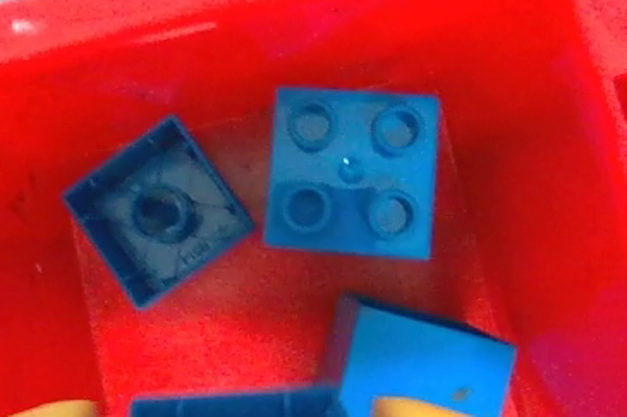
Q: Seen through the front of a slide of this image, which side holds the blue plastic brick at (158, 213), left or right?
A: left
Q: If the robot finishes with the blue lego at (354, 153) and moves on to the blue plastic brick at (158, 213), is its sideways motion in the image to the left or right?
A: left
